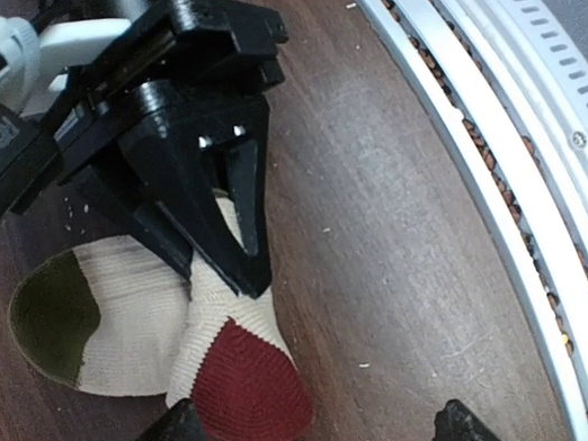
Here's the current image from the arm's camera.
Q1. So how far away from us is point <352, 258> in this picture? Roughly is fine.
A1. 17 centimeters

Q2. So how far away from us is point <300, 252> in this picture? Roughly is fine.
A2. 17 centimeters

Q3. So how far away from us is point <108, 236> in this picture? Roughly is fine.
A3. 18 centimeters

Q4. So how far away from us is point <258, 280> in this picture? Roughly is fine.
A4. 15 centimeters

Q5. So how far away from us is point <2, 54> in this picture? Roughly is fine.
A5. 7 centimeters

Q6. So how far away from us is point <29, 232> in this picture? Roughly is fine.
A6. 18 centimeters

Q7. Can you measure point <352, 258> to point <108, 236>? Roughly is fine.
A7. 12 centimeters

